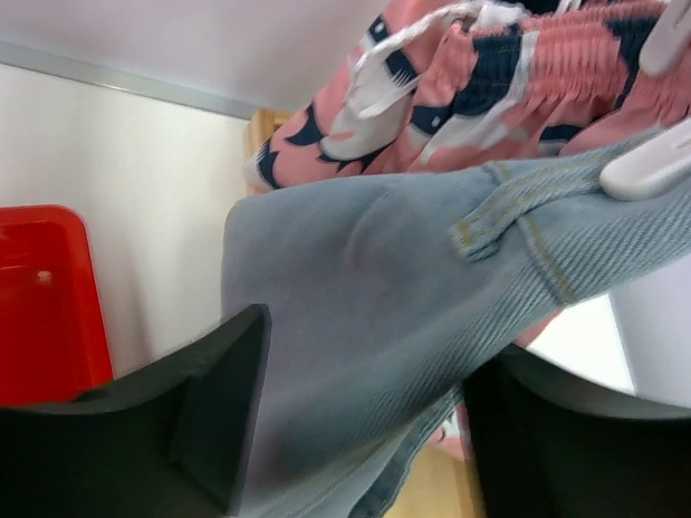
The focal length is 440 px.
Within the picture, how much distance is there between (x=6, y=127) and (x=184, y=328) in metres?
0.232

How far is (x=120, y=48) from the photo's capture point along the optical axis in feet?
1.374

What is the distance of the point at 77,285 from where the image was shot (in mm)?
295

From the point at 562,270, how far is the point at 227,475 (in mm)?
90

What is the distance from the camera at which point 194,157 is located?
0.452 metres

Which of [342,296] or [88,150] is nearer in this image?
[342,296]

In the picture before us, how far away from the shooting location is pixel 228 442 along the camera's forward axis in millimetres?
105

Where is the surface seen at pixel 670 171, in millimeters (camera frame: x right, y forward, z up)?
(66, 87, 18)

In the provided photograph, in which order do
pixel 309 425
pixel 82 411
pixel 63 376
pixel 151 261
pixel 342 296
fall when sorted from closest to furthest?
pixel 82 411, pixel 309 425, pixel 342 296, pixel 63 376, pixel 151 261

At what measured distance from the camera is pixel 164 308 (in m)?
0.392

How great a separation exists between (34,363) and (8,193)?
0.143 meters

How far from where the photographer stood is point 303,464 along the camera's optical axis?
116 millimetres

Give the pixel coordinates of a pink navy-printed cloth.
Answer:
[545,58]

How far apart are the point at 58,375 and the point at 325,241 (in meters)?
0.296

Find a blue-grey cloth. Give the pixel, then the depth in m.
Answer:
[378, 293], 0.134 m

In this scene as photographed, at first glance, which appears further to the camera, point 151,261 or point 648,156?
point 151,261

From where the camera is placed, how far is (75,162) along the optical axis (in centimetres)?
39.2

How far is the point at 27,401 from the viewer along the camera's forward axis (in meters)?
0.320

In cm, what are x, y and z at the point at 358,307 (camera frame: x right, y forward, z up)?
(0.4, 14.0, -1.6)
